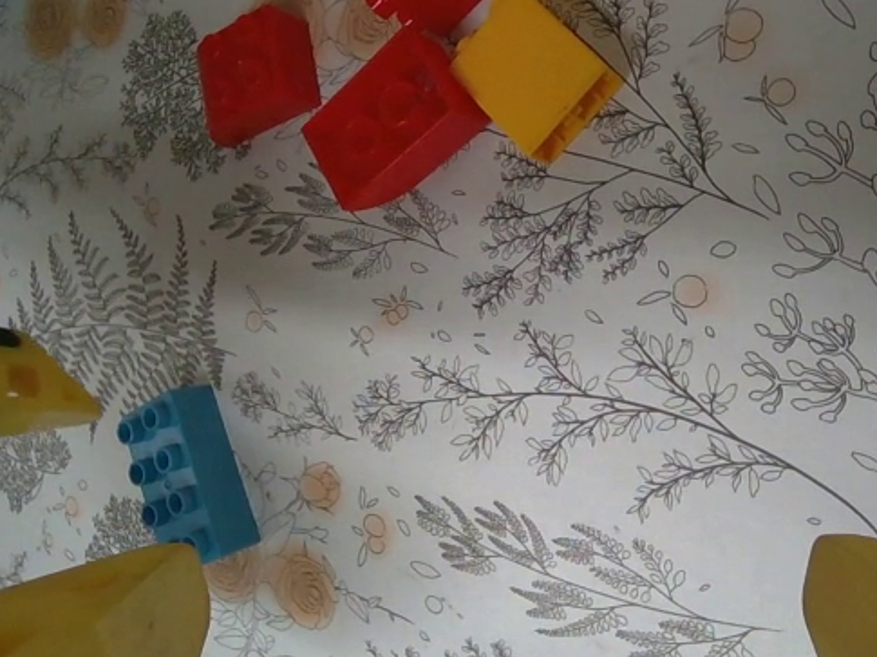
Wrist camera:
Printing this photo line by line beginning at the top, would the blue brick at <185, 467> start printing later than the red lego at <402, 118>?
yes
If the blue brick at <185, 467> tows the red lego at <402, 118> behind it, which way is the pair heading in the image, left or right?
left
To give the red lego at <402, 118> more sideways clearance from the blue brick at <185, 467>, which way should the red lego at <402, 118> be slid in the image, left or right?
right
